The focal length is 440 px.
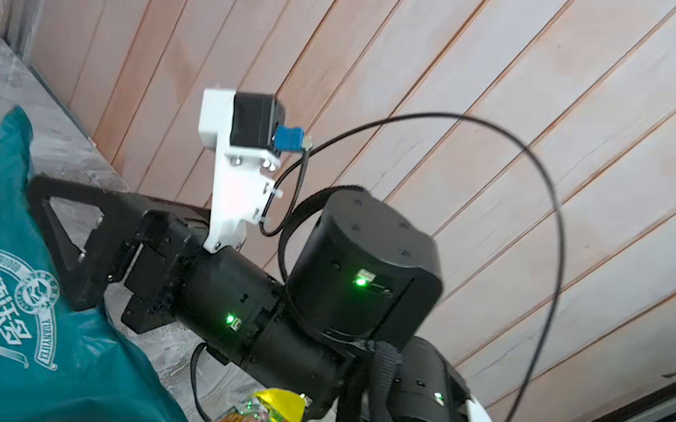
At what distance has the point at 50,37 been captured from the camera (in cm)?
73.7

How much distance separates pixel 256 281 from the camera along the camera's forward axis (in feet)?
0.848

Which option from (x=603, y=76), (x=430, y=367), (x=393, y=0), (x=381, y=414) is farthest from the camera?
(x=393, y=0)

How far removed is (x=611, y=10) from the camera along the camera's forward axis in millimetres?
504

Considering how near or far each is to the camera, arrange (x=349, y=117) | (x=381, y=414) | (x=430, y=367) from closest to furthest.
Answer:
(x=381, y=414)
(x=430, y=367)
(x=349, y=117)

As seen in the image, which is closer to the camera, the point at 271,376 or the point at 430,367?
the point at 271,376

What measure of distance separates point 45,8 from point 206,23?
30.6 cm

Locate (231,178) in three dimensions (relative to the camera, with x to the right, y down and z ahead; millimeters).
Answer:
(-65, -17, 267)

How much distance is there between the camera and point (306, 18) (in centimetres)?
60.3

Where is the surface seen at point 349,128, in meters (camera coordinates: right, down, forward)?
(0.011, -0.096, 0.611)

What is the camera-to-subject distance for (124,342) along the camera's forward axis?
0.239 meters

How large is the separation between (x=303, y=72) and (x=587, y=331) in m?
0.470

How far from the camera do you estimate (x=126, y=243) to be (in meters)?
0.228

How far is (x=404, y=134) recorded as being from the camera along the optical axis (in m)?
0.590

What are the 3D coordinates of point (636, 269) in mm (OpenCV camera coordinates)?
(329, 66, 533)

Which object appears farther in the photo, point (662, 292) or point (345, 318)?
point (662, 292)

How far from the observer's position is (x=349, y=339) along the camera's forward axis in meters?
0.236

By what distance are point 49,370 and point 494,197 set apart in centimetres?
50.0

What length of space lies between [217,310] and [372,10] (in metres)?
0.438

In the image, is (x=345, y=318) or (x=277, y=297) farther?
(x=277, y=297)

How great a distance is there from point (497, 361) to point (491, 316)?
61 mm

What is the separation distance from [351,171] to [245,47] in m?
0.216

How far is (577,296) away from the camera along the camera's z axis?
1.831ft
